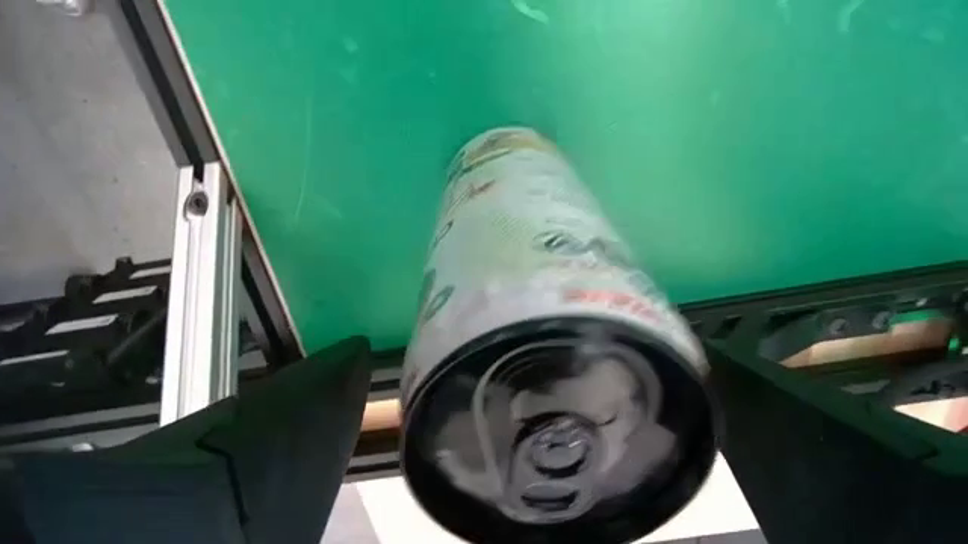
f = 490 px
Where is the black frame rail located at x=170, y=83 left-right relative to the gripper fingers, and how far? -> Roughly 137 mm to the left.
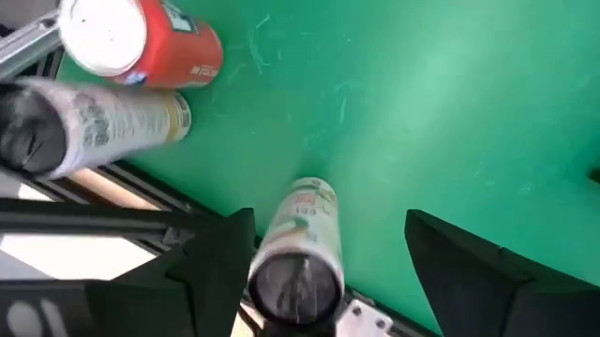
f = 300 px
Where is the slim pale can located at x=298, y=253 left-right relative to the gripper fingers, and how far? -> Roughly 13 mm to the left.
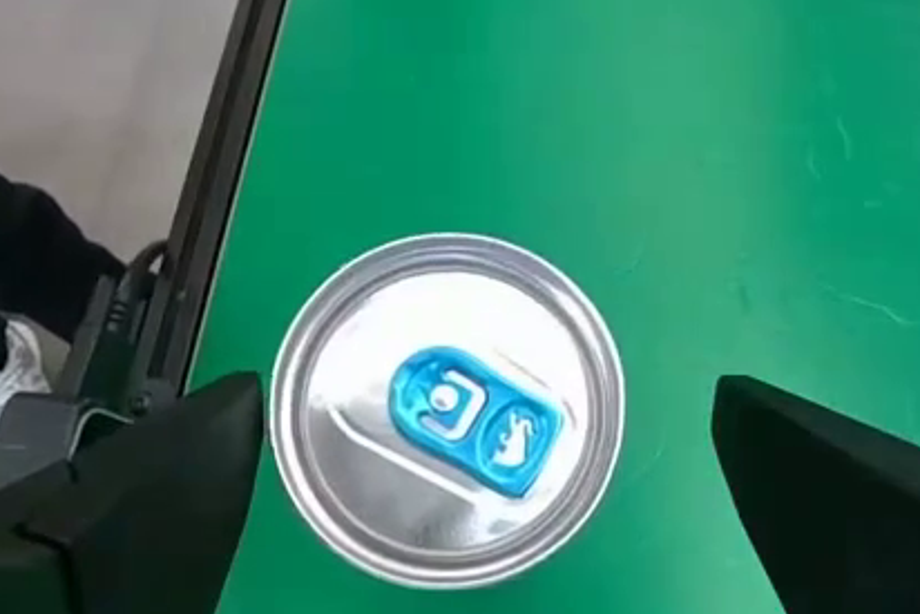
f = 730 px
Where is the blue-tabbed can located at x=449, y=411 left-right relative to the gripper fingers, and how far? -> Roughly 7 mm to the left.
